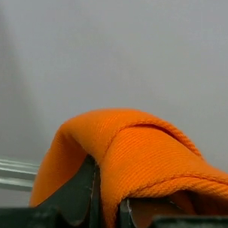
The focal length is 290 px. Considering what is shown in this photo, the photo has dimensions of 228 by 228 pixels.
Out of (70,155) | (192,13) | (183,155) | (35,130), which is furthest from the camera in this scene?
(35,130)

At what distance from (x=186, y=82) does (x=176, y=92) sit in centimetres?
2.8

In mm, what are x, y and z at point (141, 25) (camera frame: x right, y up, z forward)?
(52, 169, 569)

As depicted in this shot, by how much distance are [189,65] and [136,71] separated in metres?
0.108

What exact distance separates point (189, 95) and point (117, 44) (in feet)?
0.609

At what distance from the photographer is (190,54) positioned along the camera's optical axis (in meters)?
0.589

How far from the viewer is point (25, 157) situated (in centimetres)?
67.7

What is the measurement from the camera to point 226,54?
1.933ft

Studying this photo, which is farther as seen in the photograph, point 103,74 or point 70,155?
point 103,74

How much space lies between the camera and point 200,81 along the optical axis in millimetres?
611

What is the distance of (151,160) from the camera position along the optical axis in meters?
0.090

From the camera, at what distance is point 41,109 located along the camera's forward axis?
63.2 centimetres

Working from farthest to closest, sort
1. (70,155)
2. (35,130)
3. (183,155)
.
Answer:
(35,130), (70,155), (183,155)

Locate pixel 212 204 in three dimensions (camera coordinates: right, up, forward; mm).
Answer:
(32, -29, 94)

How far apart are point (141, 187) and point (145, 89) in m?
0.544

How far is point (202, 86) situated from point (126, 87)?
15.8 cm

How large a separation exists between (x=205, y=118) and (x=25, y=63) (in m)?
0.395

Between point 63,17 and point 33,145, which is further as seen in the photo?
point 33,145

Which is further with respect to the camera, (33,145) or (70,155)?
(33,145)

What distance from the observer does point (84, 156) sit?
13.4cm

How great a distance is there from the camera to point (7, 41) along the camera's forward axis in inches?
22.74

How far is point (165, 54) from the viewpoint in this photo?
590 millimetres

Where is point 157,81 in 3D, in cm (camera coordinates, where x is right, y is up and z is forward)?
(9.0, 6.8, 61.0)
